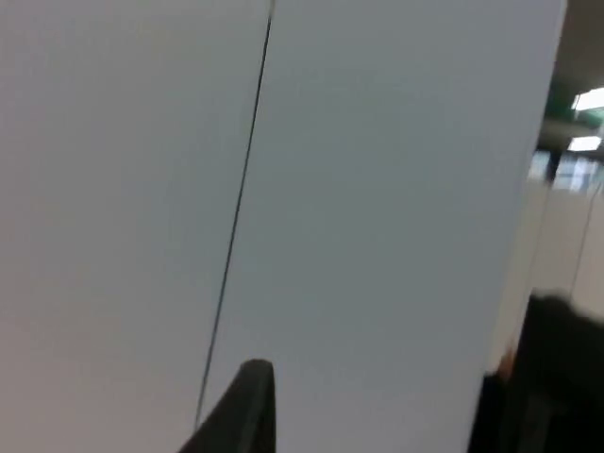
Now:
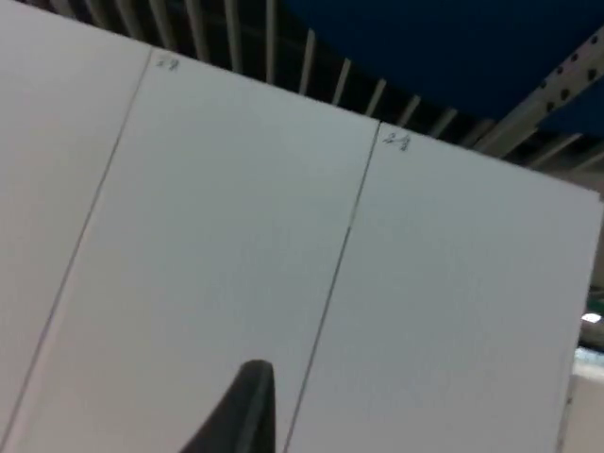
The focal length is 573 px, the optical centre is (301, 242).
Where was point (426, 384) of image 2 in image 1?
[364, 234]
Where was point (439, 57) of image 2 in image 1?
out of view
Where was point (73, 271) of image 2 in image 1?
out of view
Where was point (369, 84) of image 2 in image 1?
out of view
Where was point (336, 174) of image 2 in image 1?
out of view
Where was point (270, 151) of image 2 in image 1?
out of view
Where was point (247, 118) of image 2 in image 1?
out of view
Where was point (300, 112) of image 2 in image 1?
out of view
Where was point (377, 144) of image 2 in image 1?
out of view
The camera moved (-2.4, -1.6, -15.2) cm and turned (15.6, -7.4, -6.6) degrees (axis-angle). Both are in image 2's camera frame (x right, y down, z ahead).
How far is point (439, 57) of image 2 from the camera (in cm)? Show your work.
Same point in image 1: out of view, so can't triangulate
Depth ≈ 169.9 cm
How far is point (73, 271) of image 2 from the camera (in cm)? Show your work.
Same point in image 1: out of view, so can't triangulate
Depth ≈ 70.8 cm
